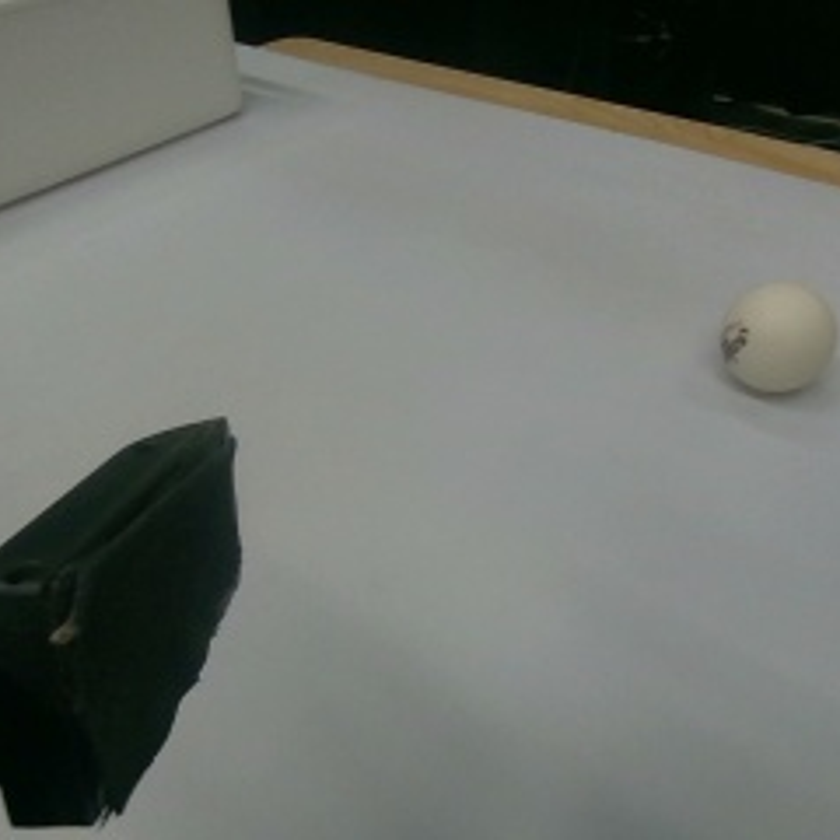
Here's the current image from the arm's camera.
The estimated depth of the ball from the camera is 10 inches.
